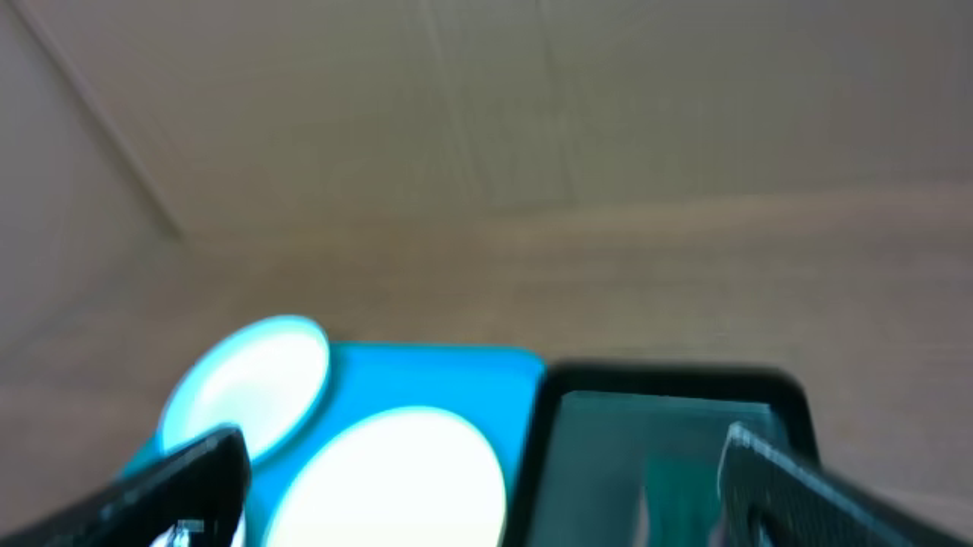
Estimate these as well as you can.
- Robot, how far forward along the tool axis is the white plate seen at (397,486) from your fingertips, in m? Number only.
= 0.218
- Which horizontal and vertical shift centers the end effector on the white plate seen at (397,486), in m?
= left 0.070, down 0.253
